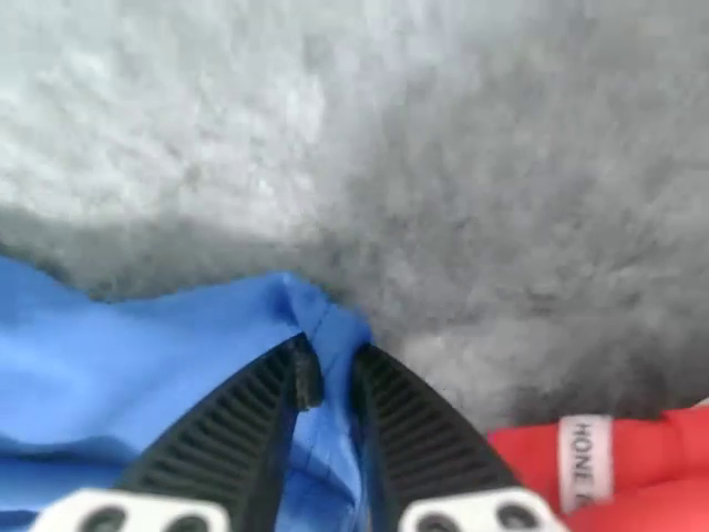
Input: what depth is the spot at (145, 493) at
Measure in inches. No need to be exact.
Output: 3 inches
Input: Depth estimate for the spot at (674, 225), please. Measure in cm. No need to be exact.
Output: 10 centimeters
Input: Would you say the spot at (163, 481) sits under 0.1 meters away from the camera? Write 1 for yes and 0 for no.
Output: 1
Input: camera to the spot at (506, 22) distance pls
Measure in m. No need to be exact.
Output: 0.09 meters
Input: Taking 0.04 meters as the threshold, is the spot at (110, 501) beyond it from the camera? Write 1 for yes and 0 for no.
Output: 1
